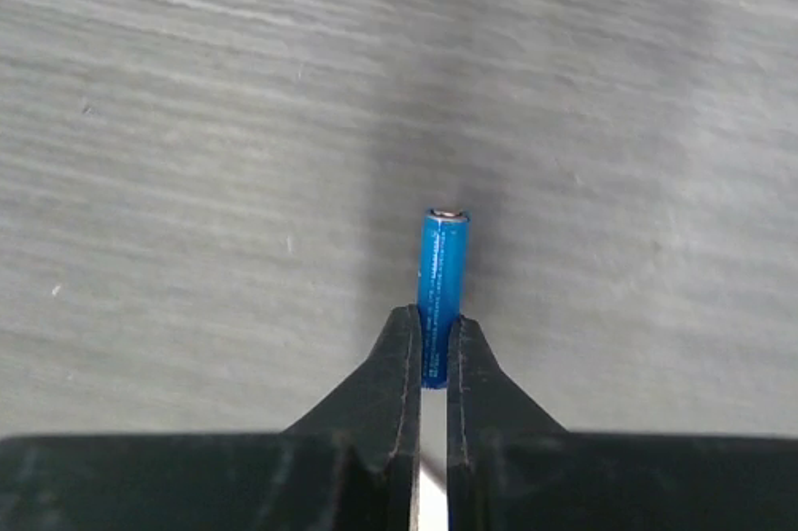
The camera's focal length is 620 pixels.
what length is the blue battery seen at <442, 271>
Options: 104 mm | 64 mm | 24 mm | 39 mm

39 mm

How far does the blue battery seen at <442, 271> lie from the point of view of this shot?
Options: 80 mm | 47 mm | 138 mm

138 mm

